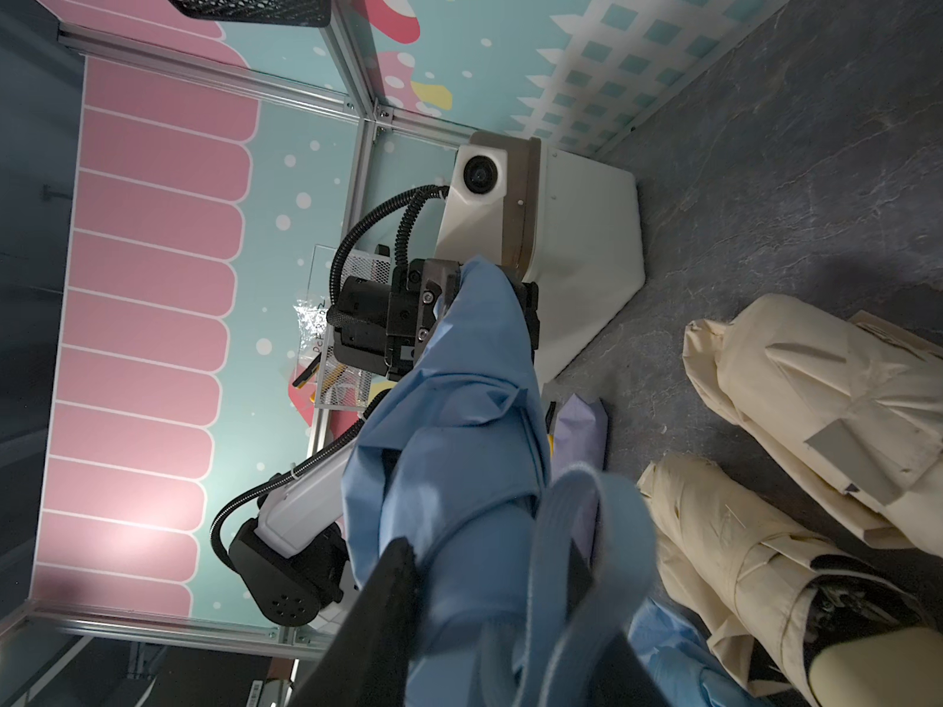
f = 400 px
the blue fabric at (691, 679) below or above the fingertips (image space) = below
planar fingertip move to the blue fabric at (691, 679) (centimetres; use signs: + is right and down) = (13, 18)
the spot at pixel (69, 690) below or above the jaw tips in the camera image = below
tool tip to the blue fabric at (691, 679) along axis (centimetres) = 6
